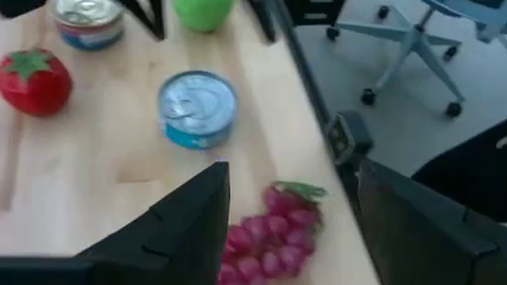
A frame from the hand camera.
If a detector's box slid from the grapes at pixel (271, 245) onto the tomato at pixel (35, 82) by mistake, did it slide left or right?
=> left
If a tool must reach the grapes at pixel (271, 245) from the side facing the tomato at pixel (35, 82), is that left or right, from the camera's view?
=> left
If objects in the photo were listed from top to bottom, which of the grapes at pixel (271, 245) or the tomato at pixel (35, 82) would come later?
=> the grapes
